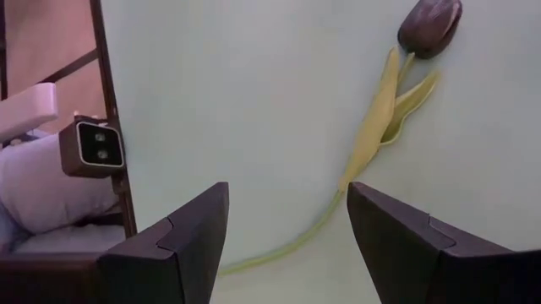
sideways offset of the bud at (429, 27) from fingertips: right 9.3 cm
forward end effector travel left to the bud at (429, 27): 9.9 cm
